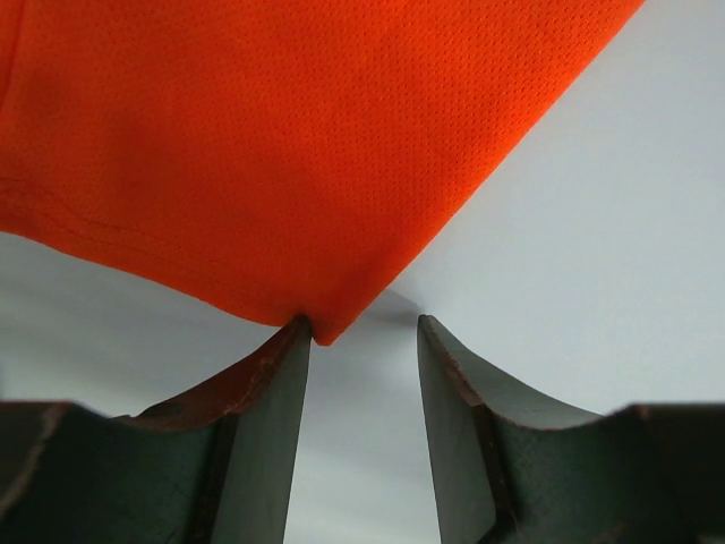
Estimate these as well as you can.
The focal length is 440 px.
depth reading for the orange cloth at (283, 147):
11.3 centimeters
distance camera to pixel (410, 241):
12.5 centimeters
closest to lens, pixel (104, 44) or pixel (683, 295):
pixel (104, 44)
